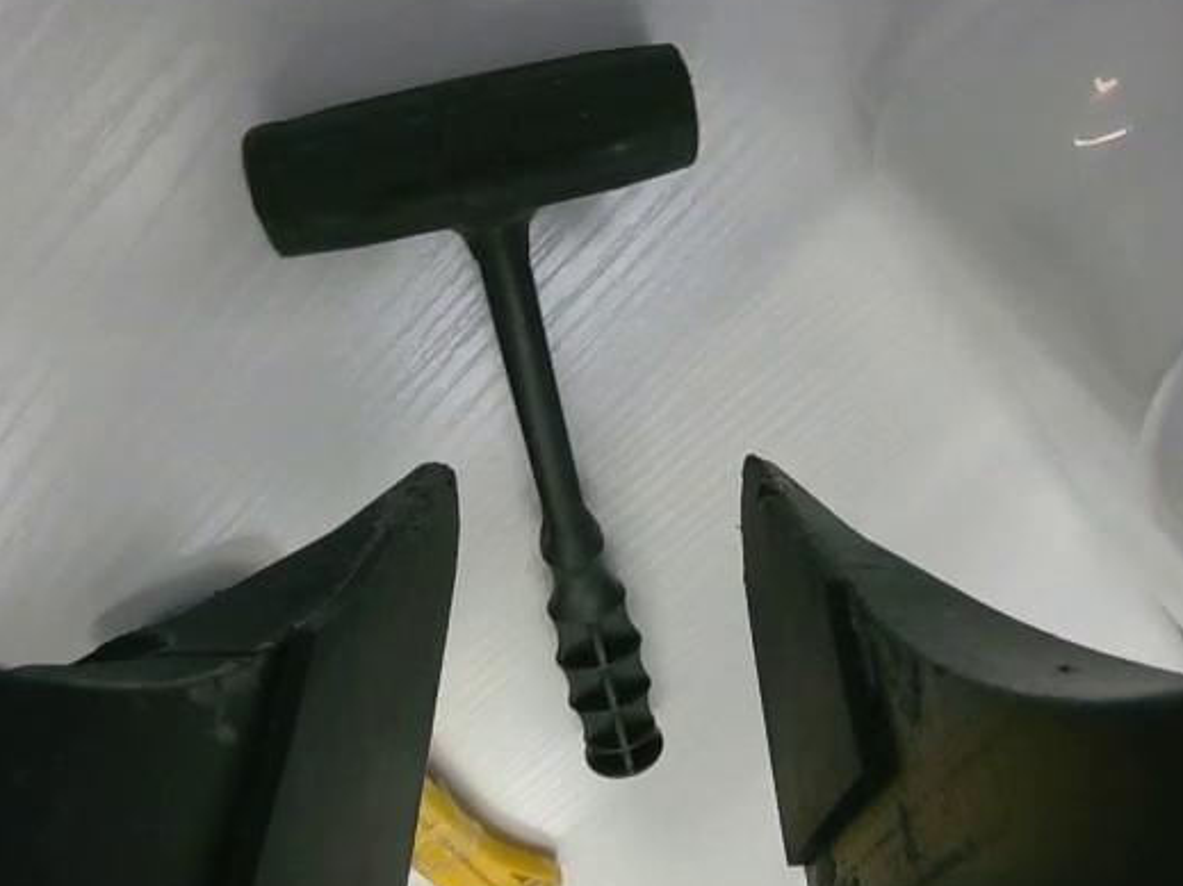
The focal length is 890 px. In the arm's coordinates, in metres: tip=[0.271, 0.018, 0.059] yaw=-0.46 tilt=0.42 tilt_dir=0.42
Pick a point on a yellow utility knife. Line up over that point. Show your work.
Yellow utility knife: at (491, 875)
Going straight down, the gripper lands at: (548, 372)
Error right in the image: about -0.024 m
Error up in the image: about -0.191 m
Image right, in the arm's axes = (cos(yaw), sin(yaw)) = (cos(-0.46), sin(-0.46)) = (0.896, -0.444)
Image up, in the arm's axes = (-sin(yaw), cos(yaw)) = (0.444, 0.896)
Move = error right * image right + error up * image up = -0.024 * (0.896, -0.444) + (-0.191) * (0.444, 0.896) = (-0.106, -0.160) m
New position = tip + move = (0.271, 0.018) + (-0.106, -0.160) = (0.165, -0.142) m
Length of the move = sqrt((-0.106)^2 + (-0.160)^2) = 0.192 m
Lined up before the move (within 0.02 m)? 0.192 >= 0.02, so no
